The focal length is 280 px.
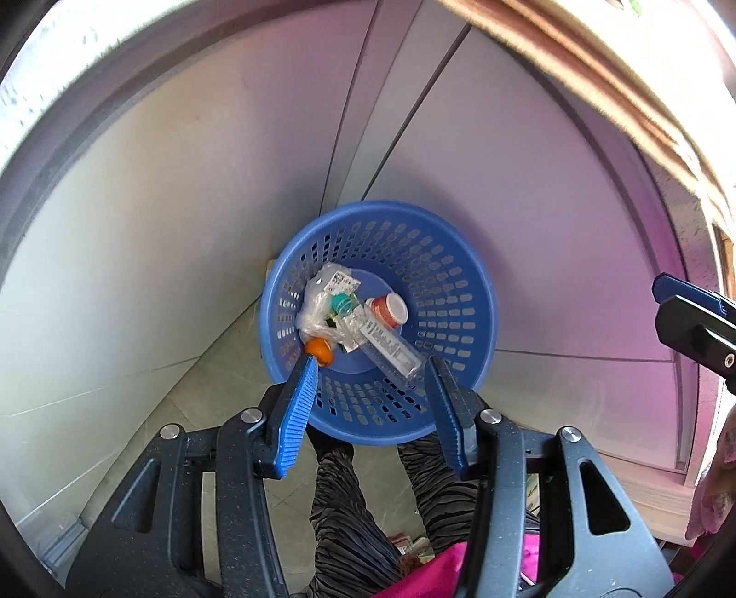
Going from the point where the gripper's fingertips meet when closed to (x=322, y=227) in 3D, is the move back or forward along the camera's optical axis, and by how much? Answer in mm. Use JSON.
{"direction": "forward", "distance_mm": 136}

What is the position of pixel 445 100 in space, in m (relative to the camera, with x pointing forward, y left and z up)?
(0.206, -0.068, 0.172)

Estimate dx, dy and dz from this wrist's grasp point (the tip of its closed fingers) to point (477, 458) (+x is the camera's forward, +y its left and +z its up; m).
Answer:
(-0.068, -0.029, -0.010)

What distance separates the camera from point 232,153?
16.9cm

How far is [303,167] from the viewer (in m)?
0.284

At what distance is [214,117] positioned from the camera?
123 mm

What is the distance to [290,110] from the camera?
0.176 meters

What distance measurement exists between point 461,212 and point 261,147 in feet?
0.744

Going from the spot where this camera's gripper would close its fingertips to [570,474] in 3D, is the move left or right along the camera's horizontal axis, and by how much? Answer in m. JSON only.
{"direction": "right", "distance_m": 0.051}

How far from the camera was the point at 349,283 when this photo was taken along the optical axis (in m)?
0.446

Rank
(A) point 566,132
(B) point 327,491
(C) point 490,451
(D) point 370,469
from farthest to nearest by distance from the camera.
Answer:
(D) point 370,469 > (B) point 327,491 > (A) point 566,132 > (C) point 490,451

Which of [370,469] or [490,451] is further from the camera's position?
[370,469]

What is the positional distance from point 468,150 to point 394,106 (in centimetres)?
9.3

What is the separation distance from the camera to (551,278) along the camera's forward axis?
0.881ft

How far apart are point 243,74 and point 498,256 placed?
12.40 inches

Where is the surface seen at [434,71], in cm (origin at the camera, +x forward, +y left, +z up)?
(18.6, -5.6, 19.1)

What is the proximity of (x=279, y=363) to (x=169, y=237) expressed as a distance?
0.496ft

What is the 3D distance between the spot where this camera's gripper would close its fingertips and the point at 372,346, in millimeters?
305

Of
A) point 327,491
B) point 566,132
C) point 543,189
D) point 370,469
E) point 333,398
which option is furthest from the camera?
point 370,469

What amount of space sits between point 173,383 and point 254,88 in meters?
0.720

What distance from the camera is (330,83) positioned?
17.8cm

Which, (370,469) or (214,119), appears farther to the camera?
(370,469)

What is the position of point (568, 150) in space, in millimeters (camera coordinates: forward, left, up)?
(156, -151, 108)

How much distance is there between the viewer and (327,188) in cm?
41.2

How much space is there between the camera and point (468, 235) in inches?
12.99

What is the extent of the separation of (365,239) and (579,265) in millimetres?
257

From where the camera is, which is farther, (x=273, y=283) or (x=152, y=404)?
(x=152, y=404)
